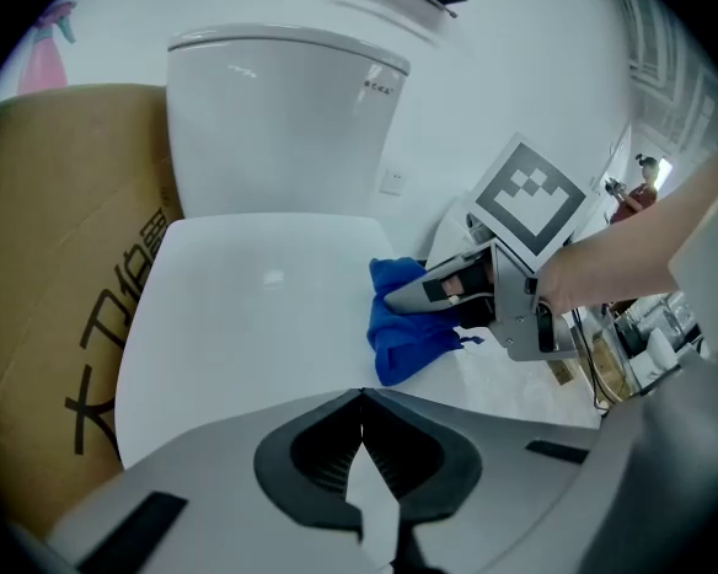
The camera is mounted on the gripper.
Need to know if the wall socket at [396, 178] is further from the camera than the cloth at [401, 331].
Yes
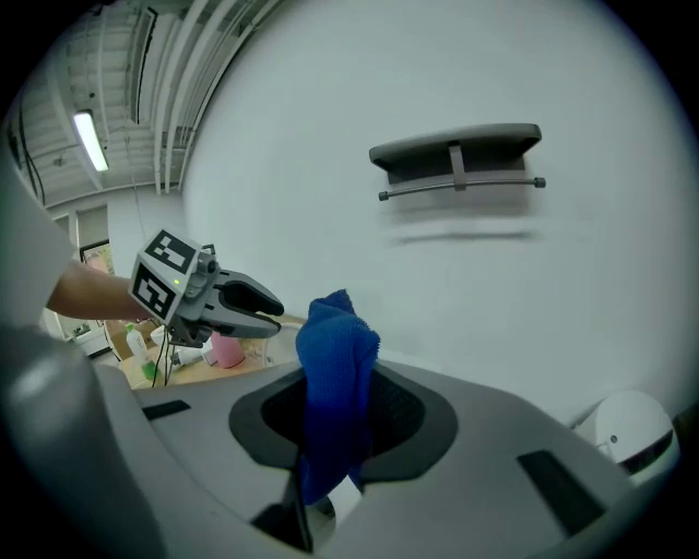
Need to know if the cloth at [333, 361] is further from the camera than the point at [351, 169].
No
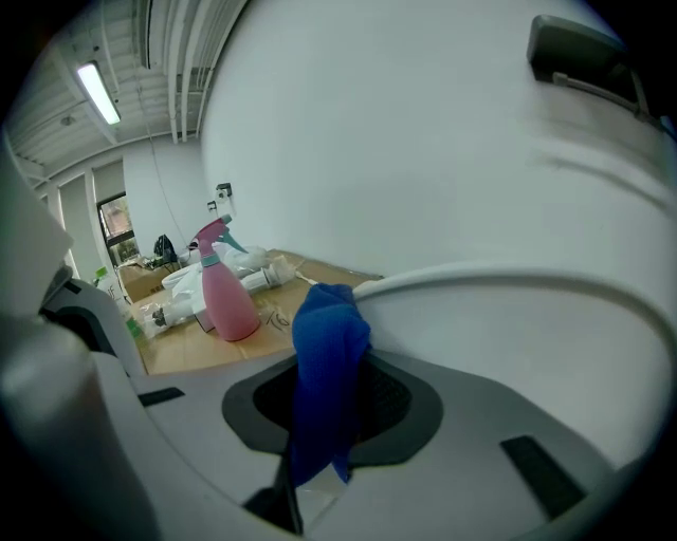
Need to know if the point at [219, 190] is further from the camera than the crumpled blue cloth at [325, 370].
Yes
